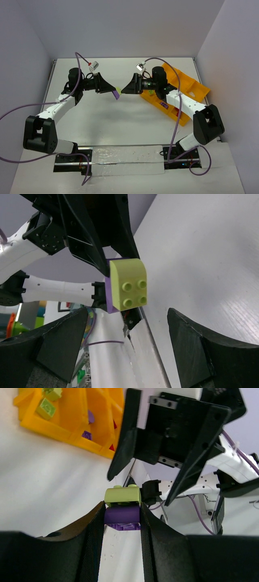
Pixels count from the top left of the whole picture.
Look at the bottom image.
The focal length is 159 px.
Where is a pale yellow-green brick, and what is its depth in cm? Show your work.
Location: (123, 495)
Edges: (104, 495), (140, 494)
Size in pixels = sqrt((140 - 104)^2 + (495 - 494)^2) = 36 px
True size: about 3.1 cm
Depth = focal length * true size / size in pixels = 159 * 3.1 / 36 = 13.7 cm
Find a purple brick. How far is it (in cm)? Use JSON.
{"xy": [122, 514], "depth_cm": 13.2}
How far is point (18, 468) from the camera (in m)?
0.296
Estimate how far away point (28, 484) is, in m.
0.308
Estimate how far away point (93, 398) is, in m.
0.487
